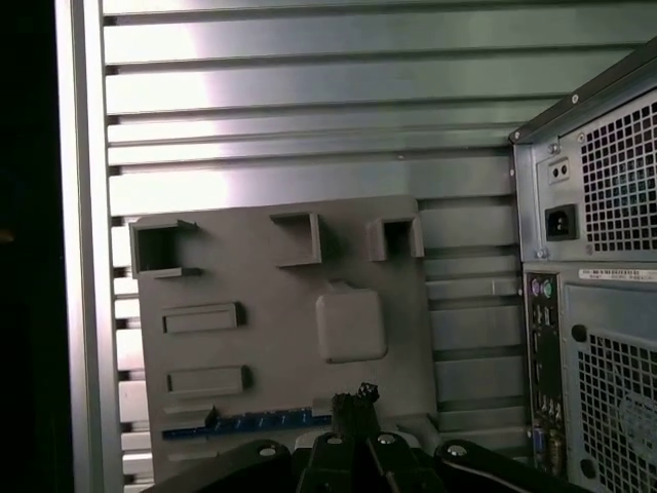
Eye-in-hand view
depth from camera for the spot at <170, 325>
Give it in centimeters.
~29.5 cm

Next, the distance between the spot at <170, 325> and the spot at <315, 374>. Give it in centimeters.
~11.2 cm

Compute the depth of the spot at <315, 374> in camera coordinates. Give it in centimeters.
~30.5 cm

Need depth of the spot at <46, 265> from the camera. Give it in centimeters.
~108.2 cm

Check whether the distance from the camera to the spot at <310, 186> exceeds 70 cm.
no

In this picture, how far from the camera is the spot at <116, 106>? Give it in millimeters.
~315 mm

